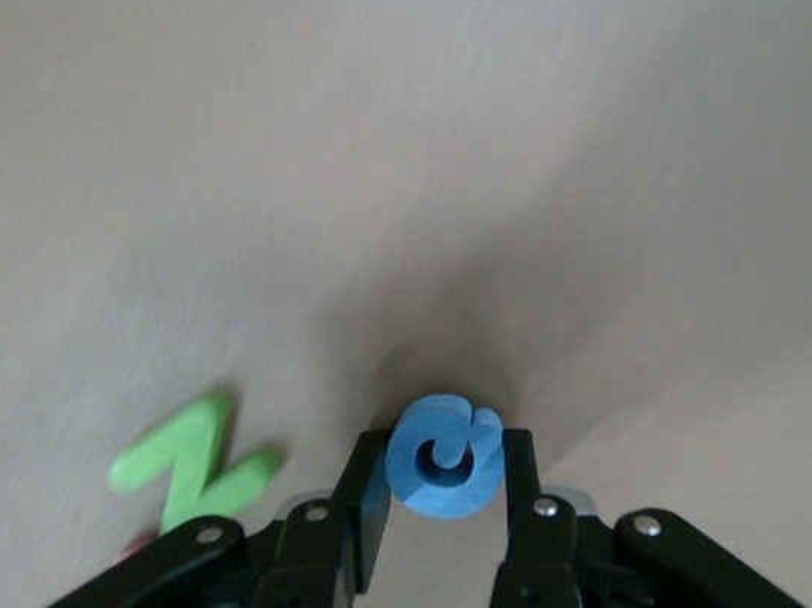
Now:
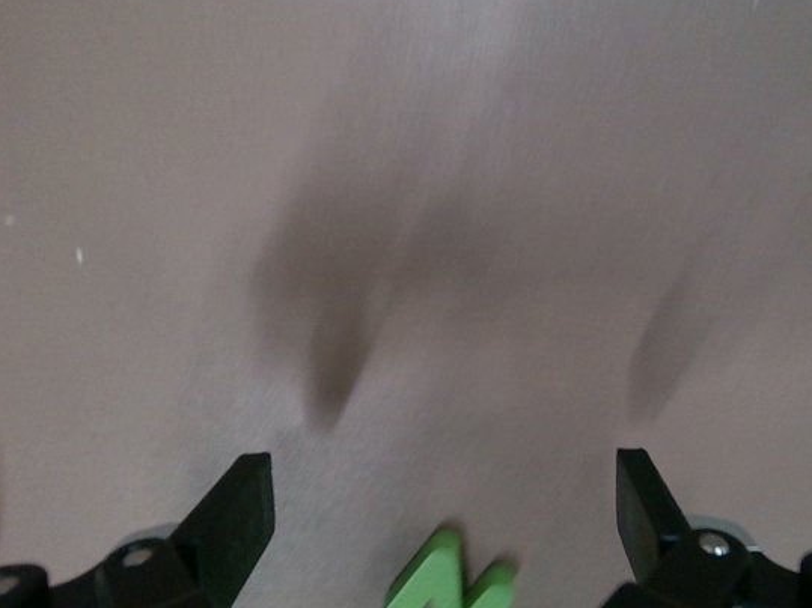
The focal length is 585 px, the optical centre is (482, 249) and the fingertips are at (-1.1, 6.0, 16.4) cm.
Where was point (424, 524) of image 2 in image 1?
[197, 377]
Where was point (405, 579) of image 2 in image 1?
[154, 432]
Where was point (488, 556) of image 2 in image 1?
[258, 435]
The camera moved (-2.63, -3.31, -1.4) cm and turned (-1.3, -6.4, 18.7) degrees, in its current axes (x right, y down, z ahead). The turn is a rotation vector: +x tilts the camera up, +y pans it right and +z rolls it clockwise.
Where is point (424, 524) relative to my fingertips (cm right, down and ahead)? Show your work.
Same point in image 1: (197, 377)
Lens distortion: small
With the camera's turn undone = (197, 377) rotated by (1.3, 6.4, -18.7) degrees = (325, 429)
Disparity in x = 325 - 424 = -99 px
Pixels from centre = 325 - 482 = -157 px
Depth = (focal length · move right - pixels from centre · move ahead) / disparity = (585 · (-2.63) - (-157) · (-1.4)) / (-99) = (-1538.55 - 219.8) / (-99) = -1758.35 / (-99) = 17.8 cm
Right of the camera = (x - centre x) · depth / focal length = (424 - 482) · 17.8 / 585 = -1.8 cm
Down from the camera = (y - centre y) · depth / focal length = (524 - 249) · 17.8 / 585 = 8.4 cm
From the fingertips = (right, down, depth) - fingertips = (-1.8, 8.4, 17.8) - (-1.1, 6.0, 16.4) = (-0.7, 2.4, 1.4) cm
Between the fingers? no
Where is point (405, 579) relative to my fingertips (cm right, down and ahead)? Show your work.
Same point in image 1: (154, 432)
Lens distortion: small
With the camera's turn undone = (154, 432) rotated by (1.3, 6.4, -18.7) degrees = (304, 489)
Disparity in x = 304 - 405 = -101 px
Pixels from centre = 304 - 482 = -178 px
Depth = (focal length · move right - pixels from centre · move ahead) / disparity = (585 · (-2.63) - (-178) · (-1.4)) / (-101) = (-1538.55 - 249.2) / (-101) = -1787.75 / (-101) = 17.7 cm
Right of the camera = (x - centre x) · depth / focal length = (405 - 482) · 17.7 / 585 = -2.3 cm
Down from the camera = (y - centre y) · depth / focal length = (579 - 249) · 17.7 / 585 = 10.0 cm
From the fingertips = (right, down, depth) - fingertips = (-2.3, 10.0, 17.7) - (-1.1, 6.0, 16.4) = (-1.2, 4.0, 1.3) cm
Between the fingers? no
